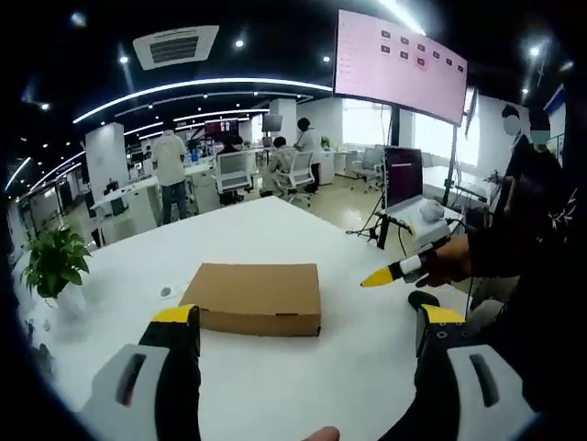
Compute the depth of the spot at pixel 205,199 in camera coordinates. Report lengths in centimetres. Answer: Somewhere near 284.1 cm.
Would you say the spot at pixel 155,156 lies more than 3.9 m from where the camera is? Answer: no
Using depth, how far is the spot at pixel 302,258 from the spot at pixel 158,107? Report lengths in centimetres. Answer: About 665.3 cm.
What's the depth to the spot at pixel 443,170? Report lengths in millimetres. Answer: The camera is 2472 mm from the spot at pixel 443,170.
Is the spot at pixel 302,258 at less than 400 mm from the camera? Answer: no
